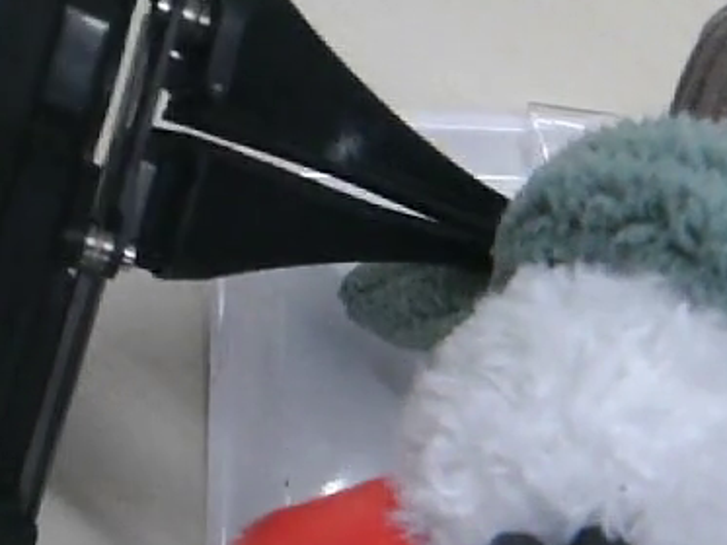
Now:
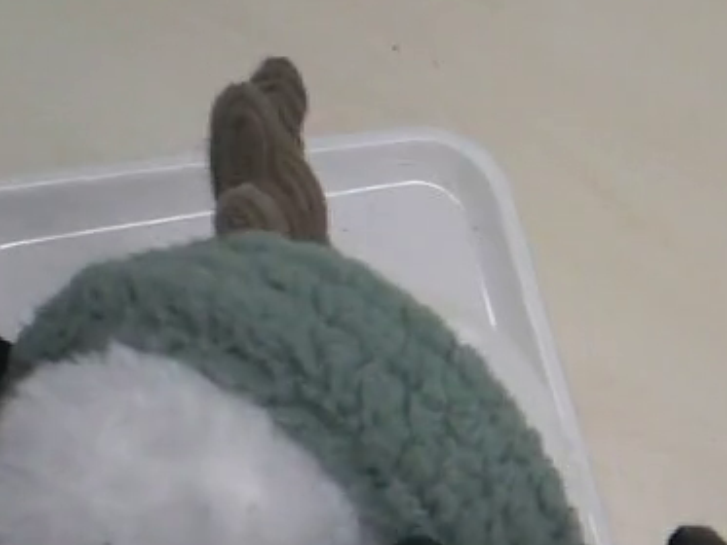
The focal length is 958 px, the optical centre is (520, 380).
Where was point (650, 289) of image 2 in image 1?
out of view
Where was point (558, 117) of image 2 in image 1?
out of view
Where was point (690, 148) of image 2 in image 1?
out of view
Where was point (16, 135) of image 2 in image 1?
hidden
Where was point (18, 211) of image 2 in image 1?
hidden
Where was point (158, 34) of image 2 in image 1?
out of view
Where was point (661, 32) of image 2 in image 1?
out of view
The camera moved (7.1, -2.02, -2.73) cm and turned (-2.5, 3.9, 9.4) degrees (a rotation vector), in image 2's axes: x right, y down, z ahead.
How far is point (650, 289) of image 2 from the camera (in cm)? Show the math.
Same point in image 1: out of view, so can't triangulate
Depth by eye ≈ 36.8 cm
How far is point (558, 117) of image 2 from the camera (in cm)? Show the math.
Same point in image 1: out of view, so can't triangulate
Depth by eye ≈ 37.9 cm
